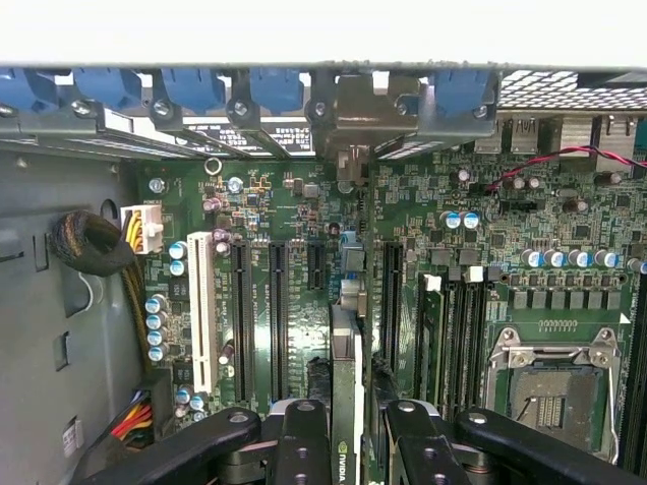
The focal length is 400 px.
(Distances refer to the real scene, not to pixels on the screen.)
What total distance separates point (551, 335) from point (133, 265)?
9.19 inches

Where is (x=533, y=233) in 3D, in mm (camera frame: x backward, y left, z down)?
(-216, -114, -5)

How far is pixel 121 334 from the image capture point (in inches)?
8.25

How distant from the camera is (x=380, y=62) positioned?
62 millimetres

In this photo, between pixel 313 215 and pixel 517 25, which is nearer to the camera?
pixel 517 25

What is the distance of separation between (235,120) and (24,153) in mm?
91

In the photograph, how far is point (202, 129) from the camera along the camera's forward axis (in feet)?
0.376

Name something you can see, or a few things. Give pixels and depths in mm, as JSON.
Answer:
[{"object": "green motherboard", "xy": [295, 202], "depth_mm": 215}, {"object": "gpu", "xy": [345, 389], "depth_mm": 134}]

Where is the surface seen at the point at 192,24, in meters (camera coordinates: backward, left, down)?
(-0.061, 0.020, -0.033)

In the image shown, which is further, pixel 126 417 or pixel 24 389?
pixel 126 417

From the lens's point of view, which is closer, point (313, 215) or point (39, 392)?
point (39, 392)

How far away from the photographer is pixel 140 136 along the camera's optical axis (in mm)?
127

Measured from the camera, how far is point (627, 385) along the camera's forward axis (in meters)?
0.230

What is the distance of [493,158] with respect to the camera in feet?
0.685

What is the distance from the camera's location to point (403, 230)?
0.710ft

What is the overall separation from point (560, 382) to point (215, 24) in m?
0.252

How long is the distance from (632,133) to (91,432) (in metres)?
0.285

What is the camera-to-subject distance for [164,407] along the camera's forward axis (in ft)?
0.702
